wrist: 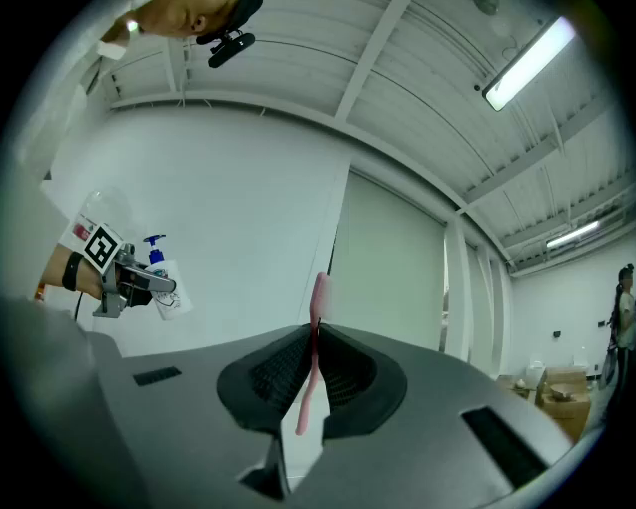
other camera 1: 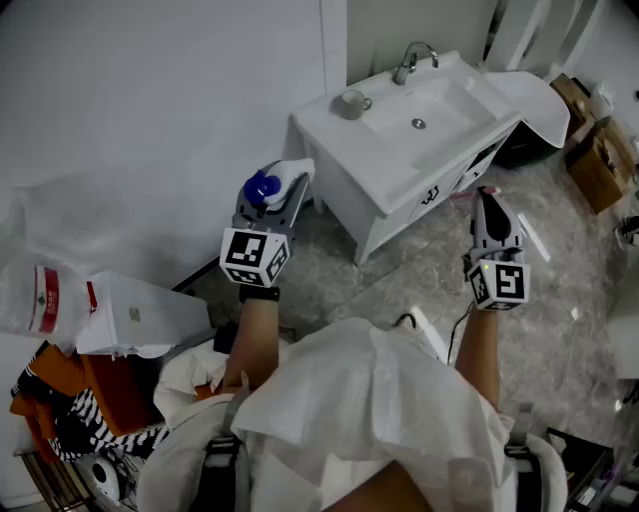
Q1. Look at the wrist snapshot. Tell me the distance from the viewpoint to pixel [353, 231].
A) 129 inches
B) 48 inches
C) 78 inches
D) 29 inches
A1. B

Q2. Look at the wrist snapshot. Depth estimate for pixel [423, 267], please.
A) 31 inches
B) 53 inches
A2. B

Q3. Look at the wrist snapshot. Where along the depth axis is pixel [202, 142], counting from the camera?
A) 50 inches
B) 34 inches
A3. B

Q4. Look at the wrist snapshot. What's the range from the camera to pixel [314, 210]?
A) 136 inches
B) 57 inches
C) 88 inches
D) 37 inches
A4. D

